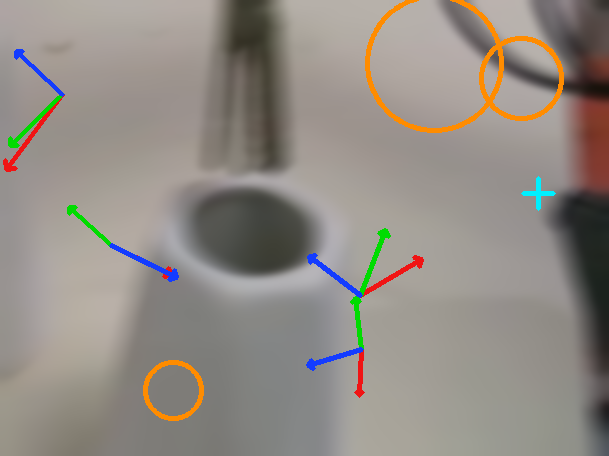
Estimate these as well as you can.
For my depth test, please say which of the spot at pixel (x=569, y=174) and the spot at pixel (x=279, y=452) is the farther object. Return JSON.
{"result": "spot at pixel (x=569, y=174)"}
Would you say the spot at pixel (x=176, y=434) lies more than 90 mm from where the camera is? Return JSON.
{"result": true}
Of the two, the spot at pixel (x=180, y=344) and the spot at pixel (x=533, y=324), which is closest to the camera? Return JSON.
{"result": "spot at pixel (x=180, y=344)"}
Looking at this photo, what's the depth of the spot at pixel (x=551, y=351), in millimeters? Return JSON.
{"result_mm": 366}
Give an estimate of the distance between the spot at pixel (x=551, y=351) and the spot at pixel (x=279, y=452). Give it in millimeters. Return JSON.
{"result_mm": 195}
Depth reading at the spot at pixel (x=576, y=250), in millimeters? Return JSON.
{"result_mm": 109}
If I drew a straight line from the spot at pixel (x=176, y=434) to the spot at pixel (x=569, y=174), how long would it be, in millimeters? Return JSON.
{"result_mm": 318}
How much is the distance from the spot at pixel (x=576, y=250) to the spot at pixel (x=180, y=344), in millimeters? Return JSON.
{"result_mm": 99}
